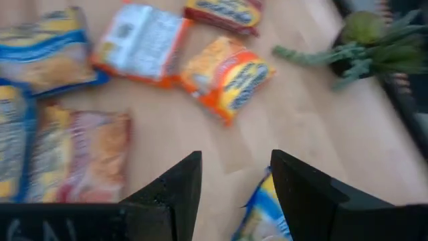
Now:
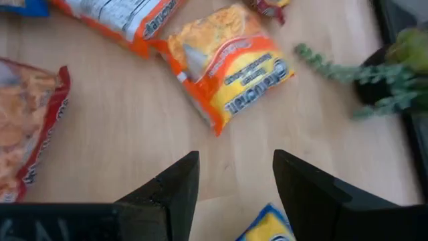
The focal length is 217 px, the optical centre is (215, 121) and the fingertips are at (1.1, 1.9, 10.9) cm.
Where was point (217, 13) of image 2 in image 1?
[208, 46]
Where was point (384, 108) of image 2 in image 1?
[350, 77]
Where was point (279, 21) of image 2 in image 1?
[255, 35]
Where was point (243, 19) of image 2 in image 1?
[227, 43]
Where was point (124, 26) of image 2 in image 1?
[152, 73]
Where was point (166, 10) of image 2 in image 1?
[175, 54]
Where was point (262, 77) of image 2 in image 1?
[250, 79]
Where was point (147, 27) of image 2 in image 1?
[166, 69]
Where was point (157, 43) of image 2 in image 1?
[174, 78]
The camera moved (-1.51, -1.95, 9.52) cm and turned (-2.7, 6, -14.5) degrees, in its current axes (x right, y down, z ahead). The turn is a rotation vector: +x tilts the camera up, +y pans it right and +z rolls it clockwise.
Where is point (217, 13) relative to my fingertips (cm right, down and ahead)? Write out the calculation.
In image 1: (208, 46)
Lens distortion: small
Corrected for the turn = (208, 46) rotated by (2.7, -6, 14.5) degrees = (206, 32)
Parallax in y = 32 − 13 = 19 px
Pixels from centre = 32 − 121 = -89 px
Depth = (focal length × move down − pixels from centre × move ahead) / parallax = (217 × (-1.95) − (-89) × 9.52) / 19 = (-423.15 − (-847.28)) / 19 = 424.13 / 19 = 22.3 cm
Right of the camera = (x − centre x) × depth / focal length = (217 − 215) × 22.3 / 217 = 0.2 cm
Down from the camera = (y − centre y) × depth / focal length = (13 − 121) × 22.3 / 217 = -11.1 cm
Offset = (right, down, depth) − fingertips = (0.2, -11.1, 22.3) − (1.1, 1.9, 10.9) = (-0.9, -13.0, 11.4) cm
If I closed now, would that point be between the fingertips? no
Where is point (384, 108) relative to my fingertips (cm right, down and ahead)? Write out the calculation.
In image 1: (350, 77)
Lens distortion: small
Corrected for the turn = (350, 77) rotated by (2.7, -6, 14.5) degrees = (329, 100)
Parallax in x = 329 − 384 = -55 px
Pixels from centre = 329 − 215 = 114 px
Depth = (focal length × move right − pixels from centre × move ahead) / parallax = (217 × (-1.51) − 114 × 9.52) / (-55) = (-327.67 − 1085.28) / (-55) = -1412.95 / (-55) = 25.7 cm
Right of the camera ≈ 20.3 cm
Down from the camera ≈ -1.6 cm
Offset = (right, down, depth) − fingertips = (20.3, -1.6, 25.7) − (1.1, 1.9, 10.9) = (19.2, -3.5, 14.8) cm
If I closed now, would that point be between the fingertips? no
